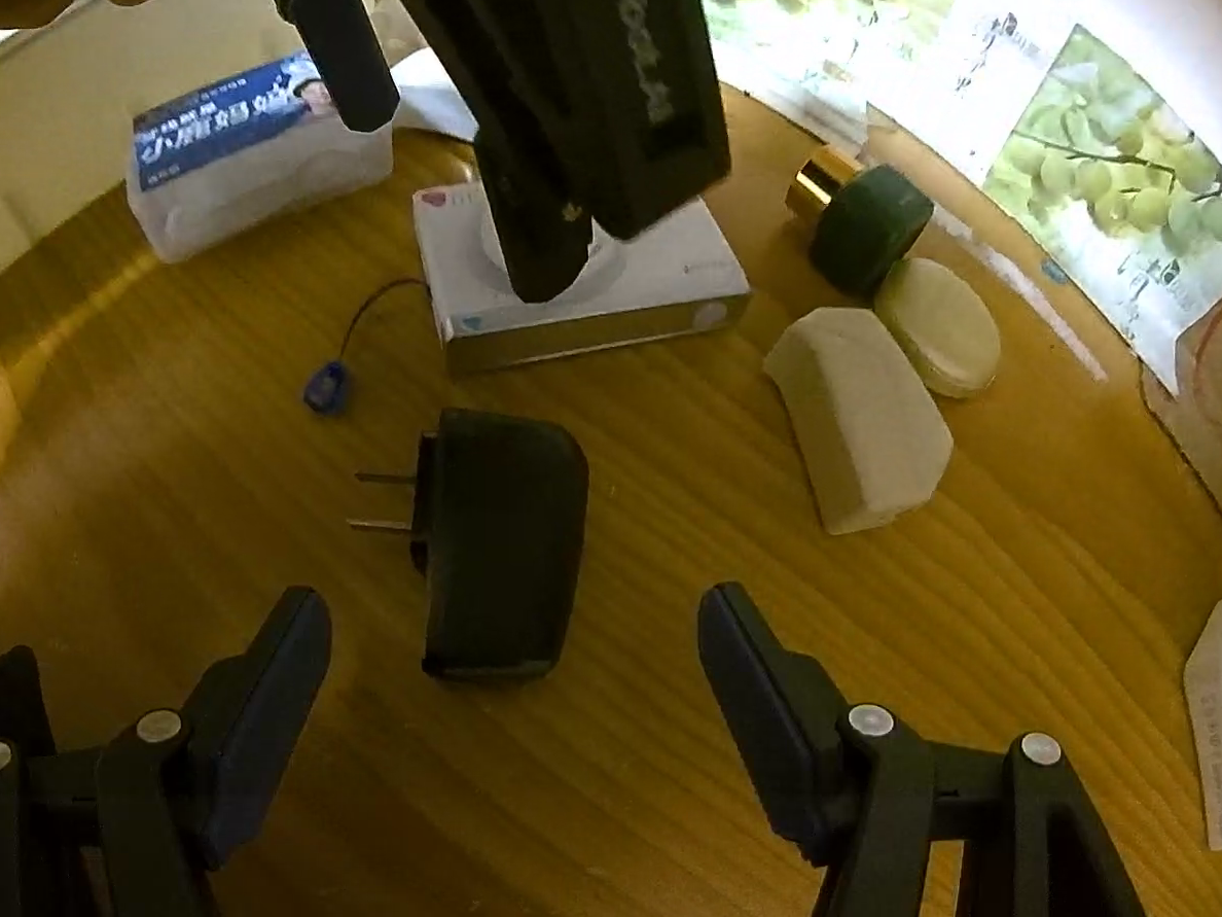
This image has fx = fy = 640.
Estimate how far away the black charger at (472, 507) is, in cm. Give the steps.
Actual span ≈ 5.8 cm
Endpoints: (447, 678), (487, 412)
Span in the image = sqrt((487 - 447)^2 + (678 - 412)^2) = 269 px
Depth = focal length * actual span / span in the image = 640 * 5.8 / 269 = 13.8 cm
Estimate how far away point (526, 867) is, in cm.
11.8
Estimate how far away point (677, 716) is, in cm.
13.5
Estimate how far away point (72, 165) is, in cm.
17.6
